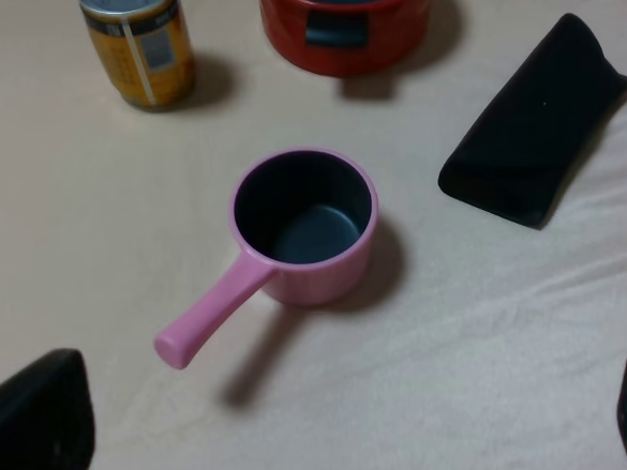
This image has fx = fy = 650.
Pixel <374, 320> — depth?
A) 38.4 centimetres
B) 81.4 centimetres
A
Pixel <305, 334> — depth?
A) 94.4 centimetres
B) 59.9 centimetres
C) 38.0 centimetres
C
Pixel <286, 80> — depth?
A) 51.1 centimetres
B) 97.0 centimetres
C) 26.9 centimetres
A
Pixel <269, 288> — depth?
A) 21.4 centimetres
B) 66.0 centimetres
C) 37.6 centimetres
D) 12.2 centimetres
C
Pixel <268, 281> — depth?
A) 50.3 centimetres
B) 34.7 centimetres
B
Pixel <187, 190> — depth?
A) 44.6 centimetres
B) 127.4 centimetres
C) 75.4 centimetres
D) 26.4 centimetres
A
